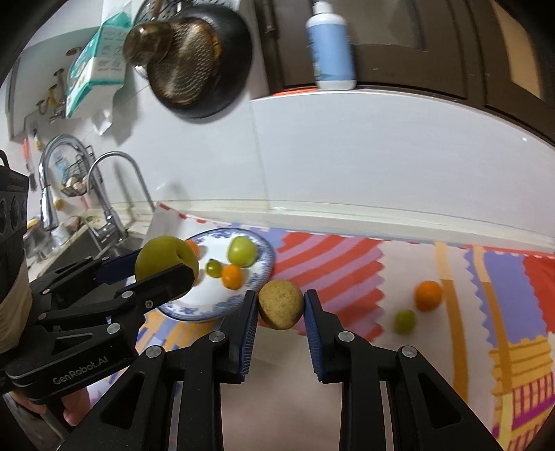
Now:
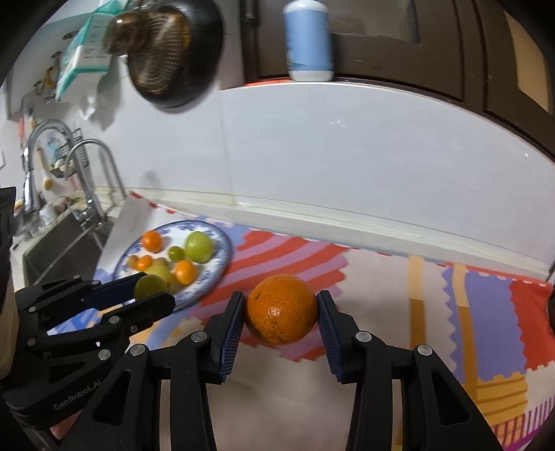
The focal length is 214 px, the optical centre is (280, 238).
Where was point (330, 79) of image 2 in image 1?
[353, 87]
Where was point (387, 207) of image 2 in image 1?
[412, 200]
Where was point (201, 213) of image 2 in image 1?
[234, 220]
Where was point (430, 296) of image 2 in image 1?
[457, 276]
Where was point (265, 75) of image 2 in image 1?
[289, 84]
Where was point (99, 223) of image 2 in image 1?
[119, 239]
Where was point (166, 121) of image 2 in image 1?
[193, 132]
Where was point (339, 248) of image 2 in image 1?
[374, 241]
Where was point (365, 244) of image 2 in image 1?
[395, 236]
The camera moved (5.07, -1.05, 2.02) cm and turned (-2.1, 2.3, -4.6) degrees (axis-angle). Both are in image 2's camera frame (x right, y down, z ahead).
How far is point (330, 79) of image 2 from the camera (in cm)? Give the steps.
In image 1: (353, 87)
Lens distortion: too large to triangulate
Estimated depth ≈ 22.6 cm
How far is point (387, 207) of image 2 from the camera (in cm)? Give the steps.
In image 1: (412, 200)
Lens distortion: too large to triangulate
Estimated depth ≈ 28.2 cm
